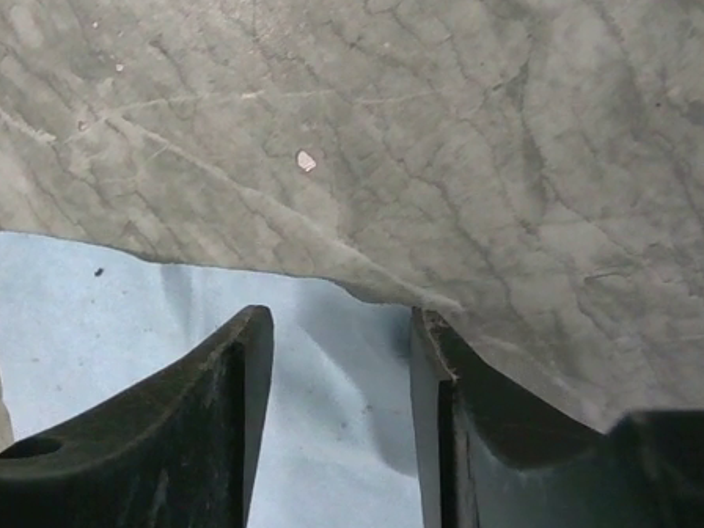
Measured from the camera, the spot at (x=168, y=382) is 3.9 inches away.
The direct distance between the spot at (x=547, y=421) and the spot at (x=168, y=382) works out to 2.1 inches.
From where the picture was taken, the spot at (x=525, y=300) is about 5.7 inches away.
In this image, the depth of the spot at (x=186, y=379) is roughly 3.9 inches.
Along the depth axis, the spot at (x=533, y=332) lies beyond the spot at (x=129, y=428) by 2.5 inches.
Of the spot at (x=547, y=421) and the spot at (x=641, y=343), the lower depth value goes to the spot at (x=547, y=421).
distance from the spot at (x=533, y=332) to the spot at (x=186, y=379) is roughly 3.1 inches
